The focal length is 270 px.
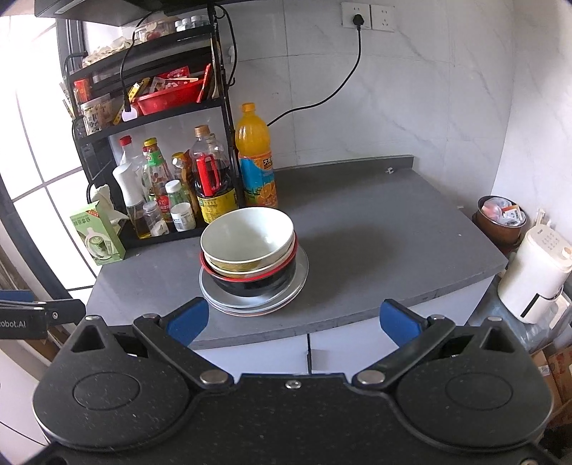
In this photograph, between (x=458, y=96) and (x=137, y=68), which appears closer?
(x=137, y=68)

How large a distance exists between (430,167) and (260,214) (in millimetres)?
759

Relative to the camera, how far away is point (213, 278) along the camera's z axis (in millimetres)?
428

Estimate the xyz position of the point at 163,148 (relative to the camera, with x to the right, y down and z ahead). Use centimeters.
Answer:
(-39.2, -25.7, 68.7)

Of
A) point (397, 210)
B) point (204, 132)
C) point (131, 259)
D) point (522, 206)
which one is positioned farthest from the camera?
point (522, 206)

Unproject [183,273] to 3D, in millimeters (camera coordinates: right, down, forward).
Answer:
(-247, 83, 547)

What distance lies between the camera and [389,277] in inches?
19.71

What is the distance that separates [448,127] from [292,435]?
106.0 centimetres

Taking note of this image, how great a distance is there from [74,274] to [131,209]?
725 millimetres

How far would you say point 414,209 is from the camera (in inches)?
26.48

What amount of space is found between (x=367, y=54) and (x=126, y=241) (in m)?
0.874

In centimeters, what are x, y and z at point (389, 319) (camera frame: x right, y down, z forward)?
(4.4, 3.9, 11.3)

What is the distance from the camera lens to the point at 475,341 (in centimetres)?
6.4

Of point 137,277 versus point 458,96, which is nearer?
point 137,277

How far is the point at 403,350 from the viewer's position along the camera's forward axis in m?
0.066

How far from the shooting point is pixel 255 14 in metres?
0.512

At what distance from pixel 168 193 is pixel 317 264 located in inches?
15.41

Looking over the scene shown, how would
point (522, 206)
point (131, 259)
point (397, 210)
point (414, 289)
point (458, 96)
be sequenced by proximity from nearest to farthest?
1. point (414, 289)
2. point (131, 259)
3. point (397, 210)
4. point (458, 96)
5. point (522, 206)

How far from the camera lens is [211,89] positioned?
18.94 inches

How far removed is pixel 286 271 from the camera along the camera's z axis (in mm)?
429

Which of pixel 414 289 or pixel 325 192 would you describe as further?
pixel 325 192

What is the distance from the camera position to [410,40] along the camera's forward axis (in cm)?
60.6

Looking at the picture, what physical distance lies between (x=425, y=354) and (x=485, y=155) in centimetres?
124.2
